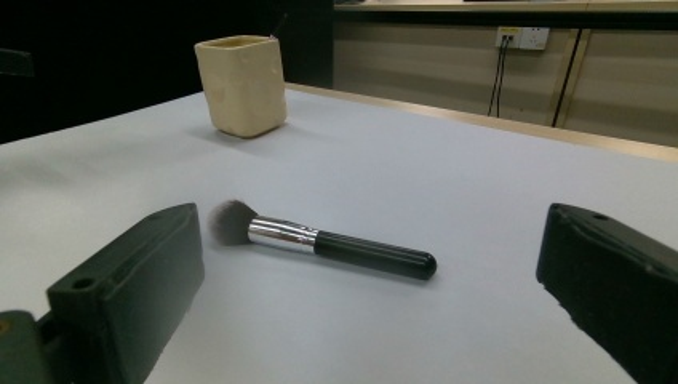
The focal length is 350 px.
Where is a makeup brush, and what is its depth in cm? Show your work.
Location: (239, 226)
Opposite edges: (211, 218), (433, 258)
Span in pixels = sqrt((433 - 211)**2 + (258 - 218)**2) = 226 px
Real span ~ 15.7 cm
Distance from the camera = focal length * real span / span in pixels = 350 * 15.7 / 226 = 24.3 cm
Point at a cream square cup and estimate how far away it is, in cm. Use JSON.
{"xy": [239, 60], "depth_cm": 38.4}
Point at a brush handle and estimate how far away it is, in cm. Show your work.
Location: (410, 263)
Opposite edges: (315, 241), (435, 268)
Span in pixels = sqrt((435 - 315)**2 + (268 - 241)**2) = 123 px
Real span ~ 8.0 cm
Distance from the camera = focal length * real span / span in pixels = 350 * 8.0 / 123 = 22.8 cm
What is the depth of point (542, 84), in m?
1.294
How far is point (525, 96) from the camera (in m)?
1.344
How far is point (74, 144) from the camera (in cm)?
45.0
